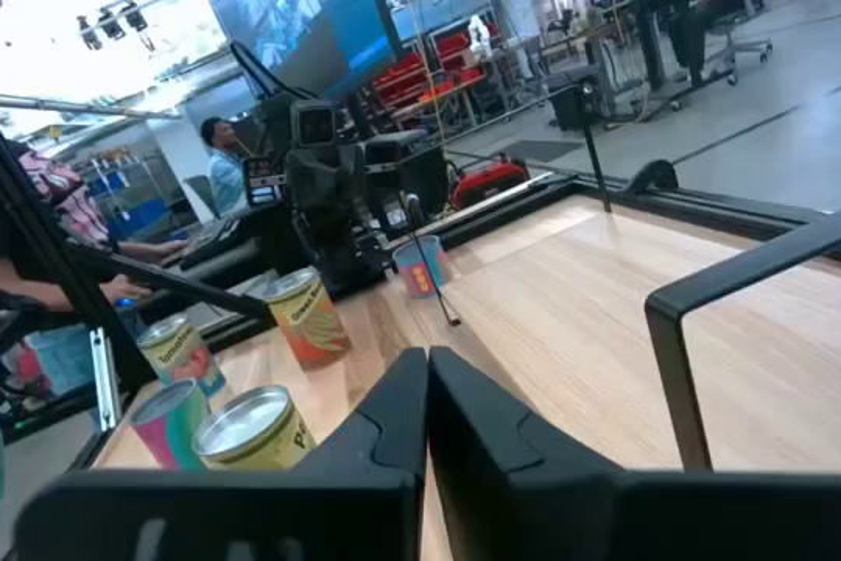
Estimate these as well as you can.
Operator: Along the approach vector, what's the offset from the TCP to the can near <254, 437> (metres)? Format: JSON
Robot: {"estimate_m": 0.150}
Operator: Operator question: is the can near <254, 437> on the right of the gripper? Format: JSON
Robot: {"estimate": false}
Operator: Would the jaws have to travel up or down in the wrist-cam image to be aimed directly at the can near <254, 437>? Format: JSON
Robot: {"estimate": "down"}
